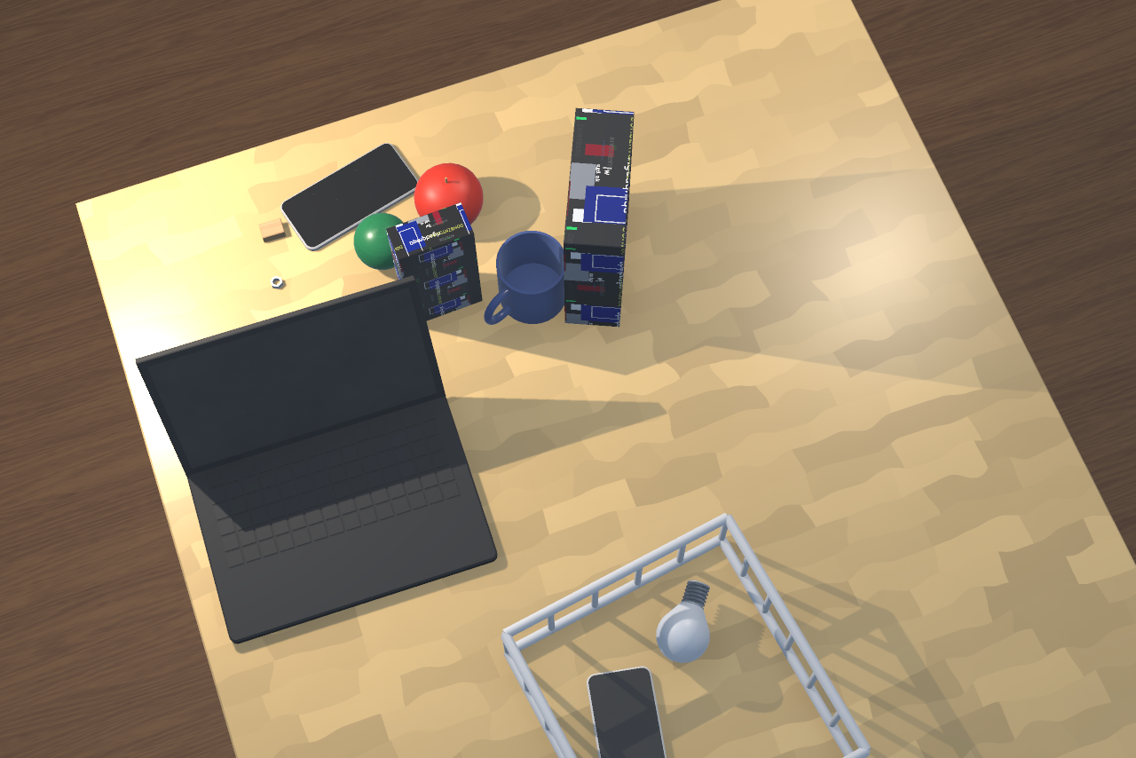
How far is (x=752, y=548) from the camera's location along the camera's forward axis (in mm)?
1900

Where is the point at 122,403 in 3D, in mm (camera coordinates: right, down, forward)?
(-733, 40, 2828)

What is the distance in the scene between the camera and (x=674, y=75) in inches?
83.67

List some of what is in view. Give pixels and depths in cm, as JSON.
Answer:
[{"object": "bulb", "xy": [685, 626], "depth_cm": 180.9}, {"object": "phone", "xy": [349, 196], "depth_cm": 205.5}]

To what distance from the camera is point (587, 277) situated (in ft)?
6.169

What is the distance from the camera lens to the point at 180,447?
188.9 centimetres

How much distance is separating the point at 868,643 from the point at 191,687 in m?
1.218

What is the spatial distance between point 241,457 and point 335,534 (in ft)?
0.464

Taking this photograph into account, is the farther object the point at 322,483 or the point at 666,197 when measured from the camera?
the point at 666,197

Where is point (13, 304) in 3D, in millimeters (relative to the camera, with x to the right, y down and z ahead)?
(-932, -125, 2895)

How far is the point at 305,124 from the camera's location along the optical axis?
302.1 centimetres

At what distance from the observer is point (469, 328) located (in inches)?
78.72

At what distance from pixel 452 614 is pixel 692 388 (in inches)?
14.84

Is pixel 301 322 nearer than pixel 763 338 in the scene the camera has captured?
Yes

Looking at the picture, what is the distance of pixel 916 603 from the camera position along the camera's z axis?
187.5 centimetres

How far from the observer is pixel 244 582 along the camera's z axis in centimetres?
187.6

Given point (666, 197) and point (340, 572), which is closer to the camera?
point (340, 572)

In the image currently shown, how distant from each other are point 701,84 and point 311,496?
2.292ft
